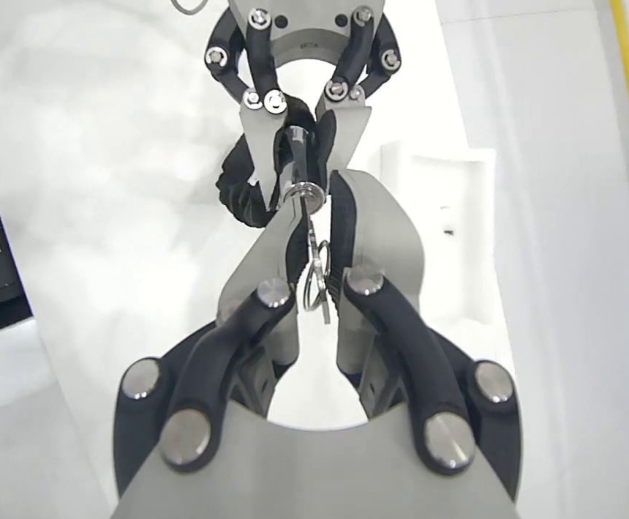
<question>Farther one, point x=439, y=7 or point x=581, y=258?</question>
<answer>point x=581, y=258</answer>
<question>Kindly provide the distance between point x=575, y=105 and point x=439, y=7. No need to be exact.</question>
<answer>roughly 777mm</answer>
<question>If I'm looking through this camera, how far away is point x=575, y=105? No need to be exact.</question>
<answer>roughly 1322mm</answer>
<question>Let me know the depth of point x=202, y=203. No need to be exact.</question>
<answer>roughly 415mm</answer>
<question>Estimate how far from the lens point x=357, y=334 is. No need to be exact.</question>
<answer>roughly 87mm</answer>
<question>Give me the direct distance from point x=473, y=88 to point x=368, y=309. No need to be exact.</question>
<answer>roughly 1360mm</answer>
